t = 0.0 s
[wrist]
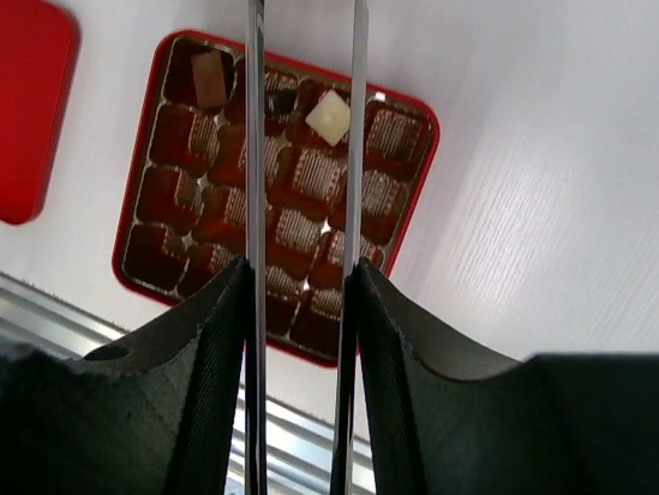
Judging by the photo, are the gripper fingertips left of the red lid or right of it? Right
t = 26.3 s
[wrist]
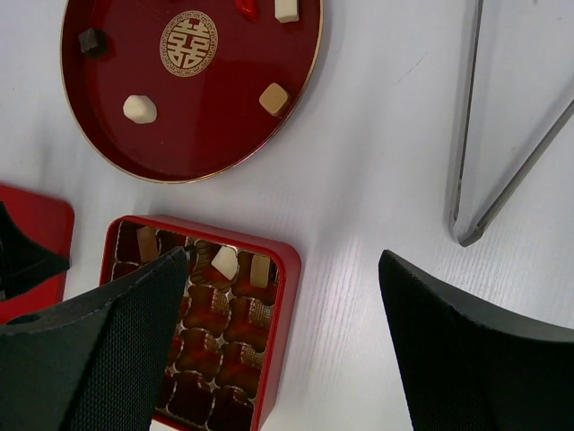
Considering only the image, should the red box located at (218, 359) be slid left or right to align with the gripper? Right
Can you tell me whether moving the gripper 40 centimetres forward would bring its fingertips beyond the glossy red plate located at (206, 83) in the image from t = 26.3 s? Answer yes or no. Yes
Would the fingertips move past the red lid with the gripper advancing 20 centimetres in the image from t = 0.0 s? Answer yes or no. No
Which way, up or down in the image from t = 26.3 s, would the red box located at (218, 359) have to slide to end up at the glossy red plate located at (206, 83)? Up
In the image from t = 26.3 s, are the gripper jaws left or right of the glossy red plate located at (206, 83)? Right
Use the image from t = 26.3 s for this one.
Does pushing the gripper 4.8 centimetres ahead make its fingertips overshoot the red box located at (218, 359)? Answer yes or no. Yes
